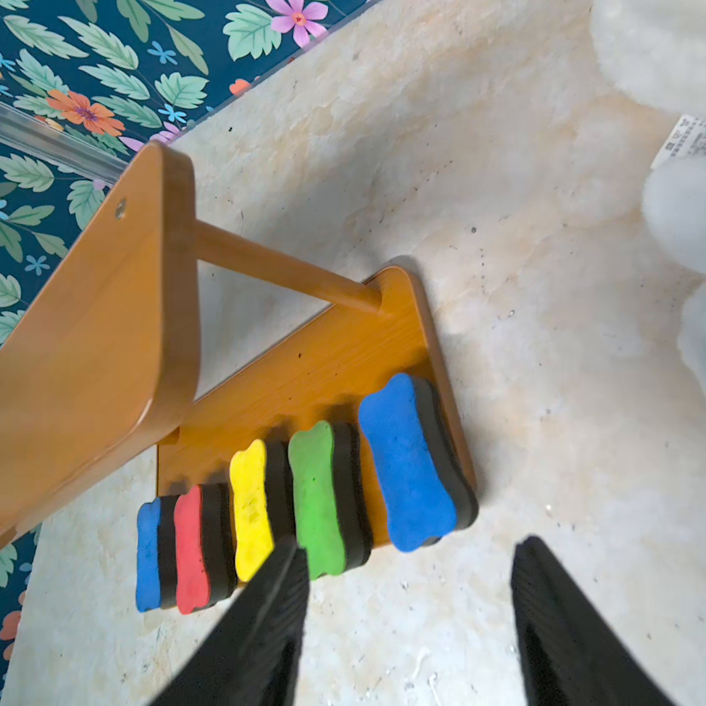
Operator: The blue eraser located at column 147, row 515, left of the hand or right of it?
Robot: Left
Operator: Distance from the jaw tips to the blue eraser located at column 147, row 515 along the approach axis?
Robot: 16.6 centimetres
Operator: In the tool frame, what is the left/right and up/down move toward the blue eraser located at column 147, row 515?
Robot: Left by 19.4 centimetres, then down by 18.7 centimetres
